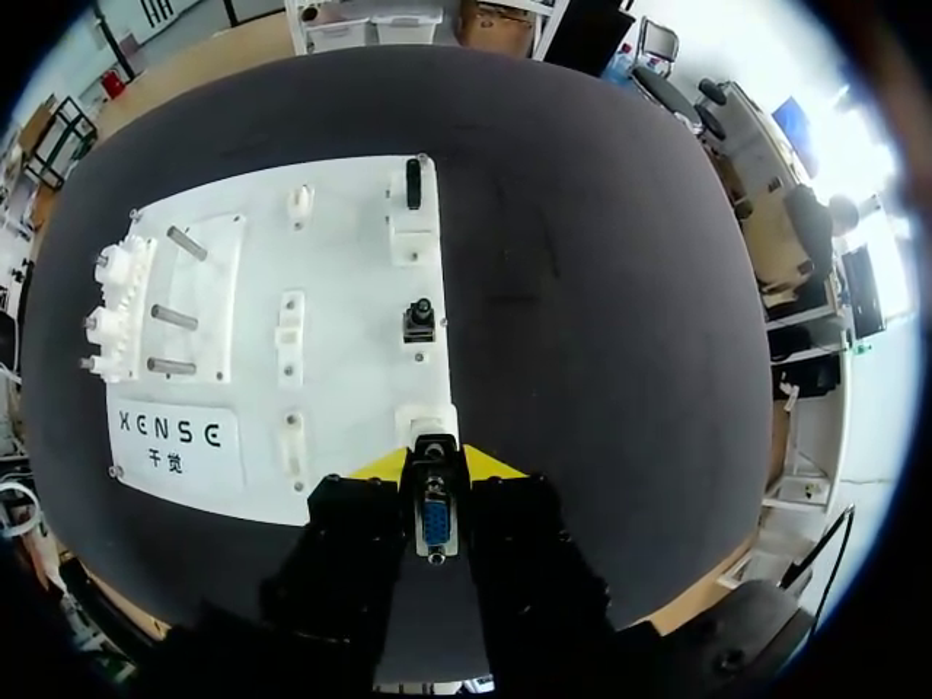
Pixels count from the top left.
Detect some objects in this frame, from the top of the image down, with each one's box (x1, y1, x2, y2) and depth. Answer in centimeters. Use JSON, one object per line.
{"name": "white assembly board", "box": [95, 156, 457, 526], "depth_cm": 16.8}
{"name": "black connector", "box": [406, 159, 422, 211], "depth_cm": 14.5}
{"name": "black connector", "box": [402, 299, 435, 344], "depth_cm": 15.5}

